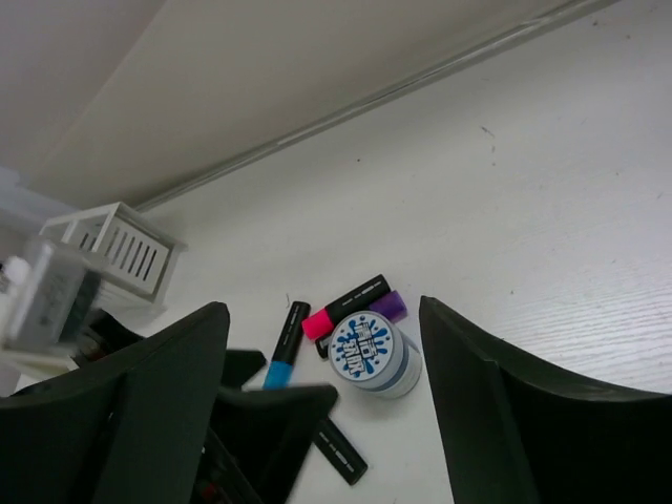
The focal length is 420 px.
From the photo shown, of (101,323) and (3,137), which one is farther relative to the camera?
(3,137)

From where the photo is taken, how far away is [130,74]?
0.574 meters

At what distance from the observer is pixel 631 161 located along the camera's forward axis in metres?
0.386

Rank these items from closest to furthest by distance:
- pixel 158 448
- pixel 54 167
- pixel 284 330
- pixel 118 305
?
1. pixel 158 448
2. pixel 284 330
3. pixel 118 305
4. pixel 54 167

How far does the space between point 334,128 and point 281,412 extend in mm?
481

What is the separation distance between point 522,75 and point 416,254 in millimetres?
259

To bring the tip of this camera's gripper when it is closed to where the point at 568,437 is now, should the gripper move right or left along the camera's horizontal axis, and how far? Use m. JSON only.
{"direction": "right", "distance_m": 0.036}

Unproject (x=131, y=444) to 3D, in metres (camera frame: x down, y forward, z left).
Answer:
(0.037, 0.081, 0.040)

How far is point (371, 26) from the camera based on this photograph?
533 millimetres

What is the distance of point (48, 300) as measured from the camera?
153 millimetres

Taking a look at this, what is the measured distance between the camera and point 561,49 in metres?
0.485

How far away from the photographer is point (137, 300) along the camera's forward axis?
0.592 m

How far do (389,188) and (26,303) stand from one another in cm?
41.6

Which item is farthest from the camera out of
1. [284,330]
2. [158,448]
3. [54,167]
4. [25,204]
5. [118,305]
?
[25,204]

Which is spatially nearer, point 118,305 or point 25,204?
point 118,305

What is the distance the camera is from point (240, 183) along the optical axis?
66.4 cm

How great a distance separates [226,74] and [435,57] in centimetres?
29.4

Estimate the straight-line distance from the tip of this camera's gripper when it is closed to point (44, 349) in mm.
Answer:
104

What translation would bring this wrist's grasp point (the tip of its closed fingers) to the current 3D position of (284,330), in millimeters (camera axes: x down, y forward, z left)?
(66, 324, 56)

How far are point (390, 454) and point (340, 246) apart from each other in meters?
0.237

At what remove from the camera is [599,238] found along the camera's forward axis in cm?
36.9

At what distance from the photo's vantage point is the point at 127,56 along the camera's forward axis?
0.551m

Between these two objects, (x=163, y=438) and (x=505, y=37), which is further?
(x=505, y=37)

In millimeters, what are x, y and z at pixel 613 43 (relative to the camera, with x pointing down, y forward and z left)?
(-235, 455, -306)

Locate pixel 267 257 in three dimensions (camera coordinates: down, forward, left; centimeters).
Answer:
(0.4, 55.7, 9.5)

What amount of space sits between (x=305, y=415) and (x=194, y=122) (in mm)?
562

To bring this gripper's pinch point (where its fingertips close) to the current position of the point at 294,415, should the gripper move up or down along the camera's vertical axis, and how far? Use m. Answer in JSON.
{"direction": "down", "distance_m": 0.068}
